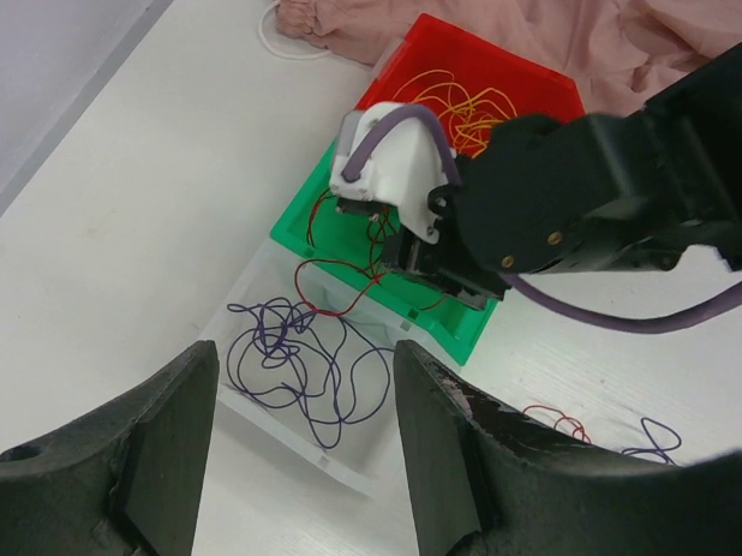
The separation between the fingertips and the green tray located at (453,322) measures 287 mm.
